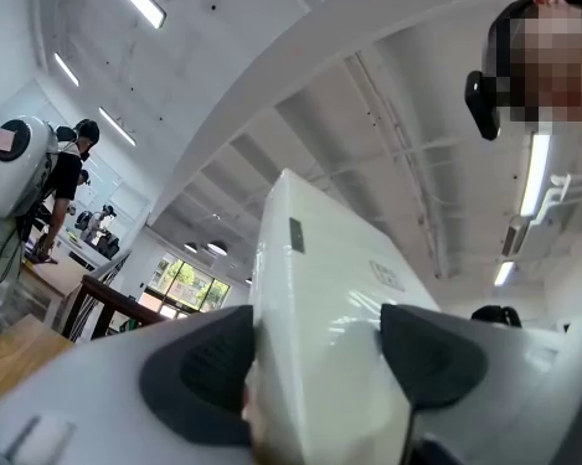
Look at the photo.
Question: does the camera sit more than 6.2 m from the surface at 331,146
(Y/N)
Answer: N.

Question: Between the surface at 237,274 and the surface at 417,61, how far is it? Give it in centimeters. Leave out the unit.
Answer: 858.6

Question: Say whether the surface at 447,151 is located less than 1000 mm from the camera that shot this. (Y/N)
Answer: N.

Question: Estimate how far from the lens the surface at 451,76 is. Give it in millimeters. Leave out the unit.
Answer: 1100

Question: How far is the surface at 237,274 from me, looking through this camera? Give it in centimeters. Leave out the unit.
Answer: 813.8

